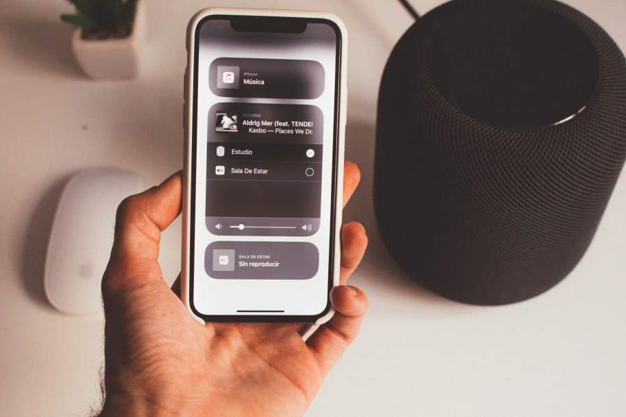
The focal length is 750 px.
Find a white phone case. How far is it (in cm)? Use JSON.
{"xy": [189, 140], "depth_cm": 38.1}
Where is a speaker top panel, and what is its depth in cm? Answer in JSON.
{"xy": [512, 61], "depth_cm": 36.5}
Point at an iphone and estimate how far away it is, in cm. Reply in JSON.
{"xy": [263, 164], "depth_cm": 39.0}
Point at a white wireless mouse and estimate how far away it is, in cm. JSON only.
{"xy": [85, 238], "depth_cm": 43.8}
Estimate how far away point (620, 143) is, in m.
0.351
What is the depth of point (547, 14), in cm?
37.9
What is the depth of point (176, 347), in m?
0.369
